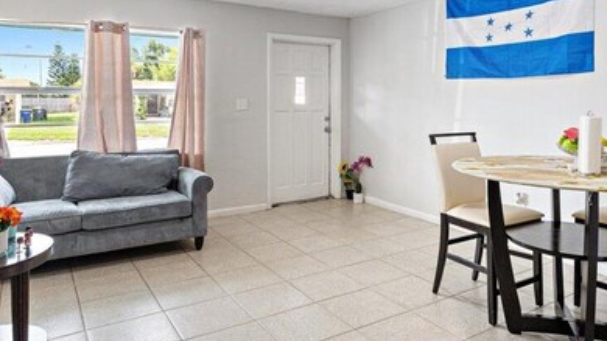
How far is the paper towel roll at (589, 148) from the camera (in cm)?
233.0
